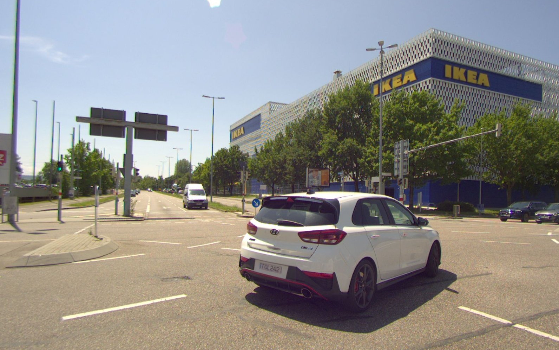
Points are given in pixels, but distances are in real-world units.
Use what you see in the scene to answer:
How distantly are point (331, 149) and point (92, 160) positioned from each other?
45436mm

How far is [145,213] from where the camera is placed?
76.3ft

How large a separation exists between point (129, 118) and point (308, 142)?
43440mm

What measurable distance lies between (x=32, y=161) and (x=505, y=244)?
202 ft

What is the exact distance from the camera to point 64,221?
1668 cm

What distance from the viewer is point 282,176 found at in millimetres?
75430

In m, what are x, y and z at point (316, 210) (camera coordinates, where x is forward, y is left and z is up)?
(3.97, -0.43, -0.39)

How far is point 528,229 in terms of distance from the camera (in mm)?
14772

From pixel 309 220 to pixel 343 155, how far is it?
4796 cm

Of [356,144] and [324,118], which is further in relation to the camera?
[324,118]

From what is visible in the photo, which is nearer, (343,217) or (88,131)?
(343,217)

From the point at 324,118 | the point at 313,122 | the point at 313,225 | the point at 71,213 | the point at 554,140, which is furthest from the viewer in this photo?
the point at 313,122

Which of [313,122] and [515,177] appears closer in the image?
[515,177]

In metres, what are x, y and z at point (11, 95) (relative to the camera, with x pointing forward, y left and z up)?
(18.07, 13.92, 3.95)

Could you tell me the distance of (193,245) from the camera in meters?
8.89

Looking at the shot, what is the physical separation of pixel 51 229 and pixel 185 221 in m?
5.72

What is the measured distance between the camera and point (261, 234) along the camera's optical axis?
12.4ft

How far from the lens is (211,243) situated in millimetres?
9212

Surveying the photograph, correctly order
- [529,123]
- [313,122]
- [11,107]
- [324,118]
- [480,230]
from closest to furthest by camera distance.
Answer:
[480,230]
[11,107]
[529,123]
[324,118]
[313,122]

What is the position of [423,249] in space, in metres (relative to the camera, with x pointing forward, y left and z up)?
(5.75, -2.40, -1.19)

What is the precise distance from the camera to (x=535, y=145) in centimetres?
4358

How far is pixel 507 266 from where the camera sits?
23.3ft

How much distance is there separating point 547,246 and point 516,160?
38530mm
